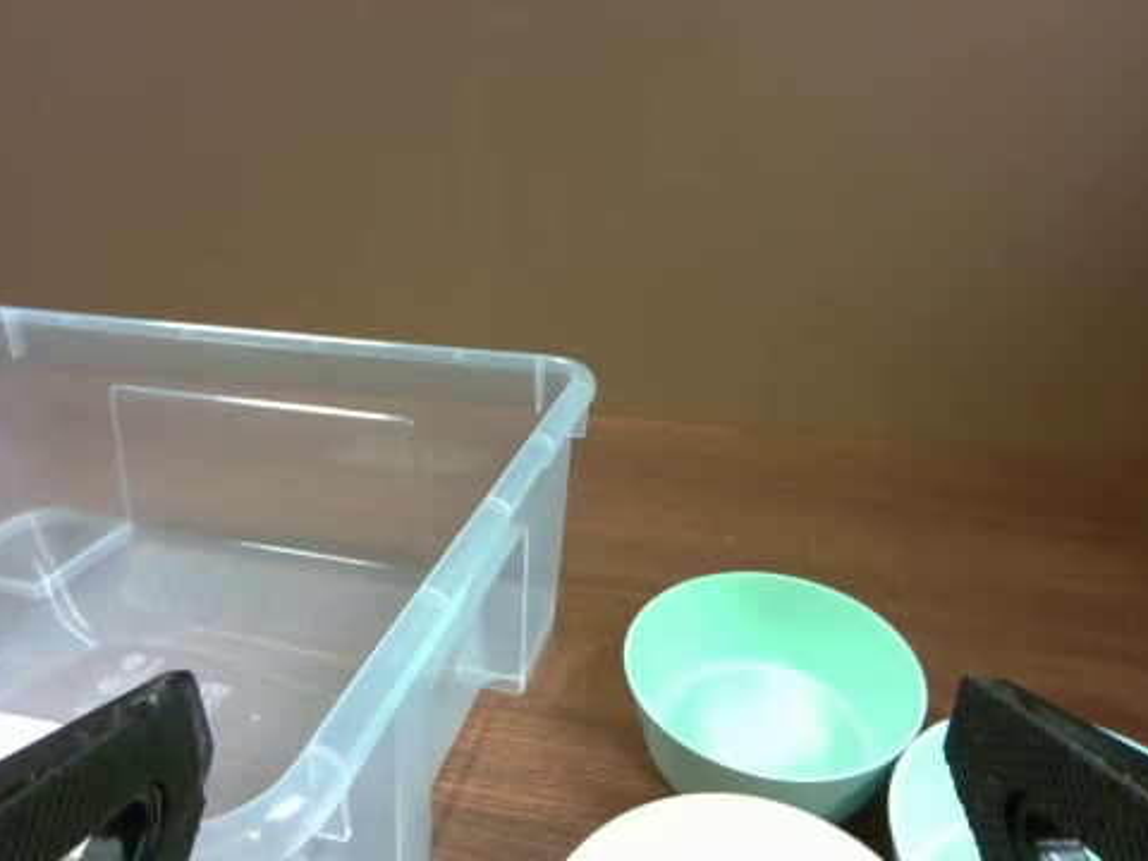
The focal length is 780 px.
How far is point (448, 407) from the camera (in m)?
0.39
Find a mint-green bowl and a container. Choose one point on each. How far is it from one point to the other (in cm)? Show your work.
Mint-green bowl: at (773, 670), depth ≈ 36.3 cm
Container: at (247, 505), depth ≈ 44.8 cm
Difference across the image ≈ 29.4 cm
Depth difference = 44.8 - 36.3 = 8.5 cm
Straight-line distance = sqrt(difference across the image^2 + depth difference^2) = sqrt(29.4^2 + 8.5^2) = 30.6 cm
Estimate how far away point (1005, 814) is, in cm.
8.4
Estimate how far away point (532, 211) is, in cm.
58.4
